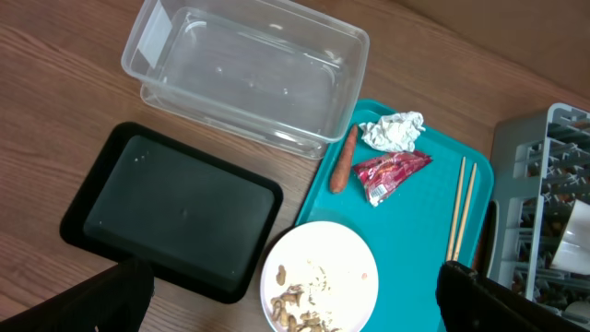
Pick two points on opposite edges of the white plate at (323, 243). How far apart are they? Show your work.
Physical size: about 18.6 cm
Edge pixels: (262, 277), (377, 275)
Size in pixels = sqrt((377 - 262)^2 + (277 - 275)^2) = 115 px
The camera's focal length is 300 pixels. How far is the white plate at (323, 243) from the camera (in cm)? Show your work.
Depth = focal length * physical size / size in pixels = 300 * 18.6 / 115 = 48.5 cm
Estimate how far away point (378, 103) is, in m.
0.528
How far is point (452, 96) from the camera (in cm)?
57.6
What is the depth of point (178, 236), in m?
0.454
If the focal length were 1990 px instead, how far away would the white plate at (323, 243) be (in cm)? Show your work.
Depth = focal length * physical size / size in pixels = 1990 * 18.6 / 115 = 321.9 cm
